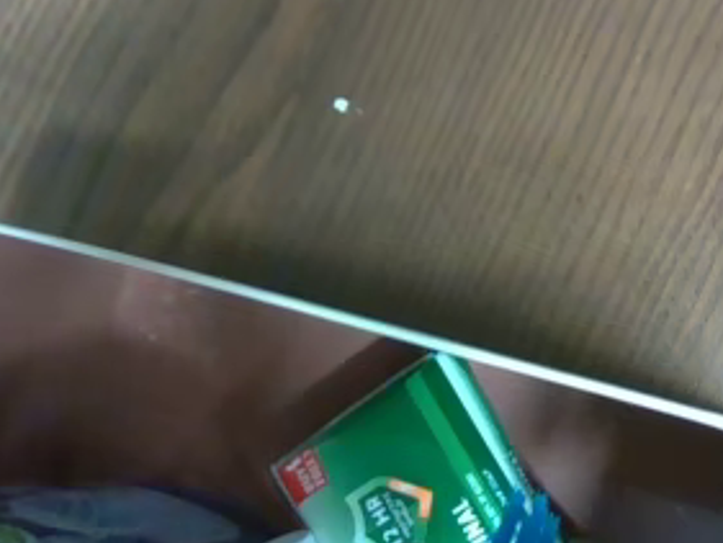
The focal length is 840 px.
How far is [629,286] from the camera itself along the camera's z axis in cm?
22.0

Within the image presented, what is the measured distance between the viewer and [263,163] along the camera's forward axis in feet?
0.862

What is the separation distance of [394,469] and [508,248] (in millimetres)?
71

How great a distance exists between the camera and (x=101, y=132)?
0.284 metres

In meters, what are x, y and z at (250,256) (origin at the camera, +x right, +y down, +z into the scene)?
(-0.032, -0.004, 0.260)

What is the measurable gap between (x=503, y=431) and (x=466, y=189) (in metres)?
0.073

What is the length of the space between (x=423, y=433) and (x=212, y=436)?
7.8 cm

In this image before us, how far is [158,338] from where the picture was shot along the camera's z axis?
0.262 meters

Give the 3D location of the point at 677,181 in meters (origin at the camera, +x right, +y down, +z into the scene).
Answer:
(0.086, -0.025, 0.220)

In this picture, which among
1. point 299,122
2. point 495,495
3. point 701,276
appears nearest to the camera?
point 495,495

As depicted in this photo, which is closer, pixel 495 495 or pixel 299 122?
pixel 495 495

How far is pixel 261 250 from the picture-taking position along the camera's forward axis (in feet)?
0.850

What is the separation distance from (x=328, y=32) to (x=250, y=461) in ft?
0.430

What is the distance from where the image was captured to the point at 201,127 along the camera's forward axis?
0.892 feet

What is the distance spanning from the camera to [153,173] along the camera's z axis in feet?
0.903

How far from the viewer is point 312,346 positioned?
24.5cm

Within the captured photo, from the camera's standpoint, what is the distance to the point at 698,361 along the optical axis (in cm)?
21.1

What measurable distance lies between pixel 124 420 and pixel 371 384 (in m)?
0.079

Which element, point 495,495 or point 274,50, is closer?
point 495,495

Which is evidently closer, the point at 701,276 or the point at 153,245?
the point at 701,276

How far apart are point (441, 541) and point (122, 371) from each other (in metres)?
0.119

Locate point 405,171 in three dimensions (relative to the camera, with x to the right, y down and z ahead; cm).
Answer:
(1.4, -2.9, 24.7)

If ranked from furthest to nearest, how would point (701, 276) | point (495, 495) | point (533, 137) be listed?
point (533, 137) > point (701, 276) > point (495, 495)
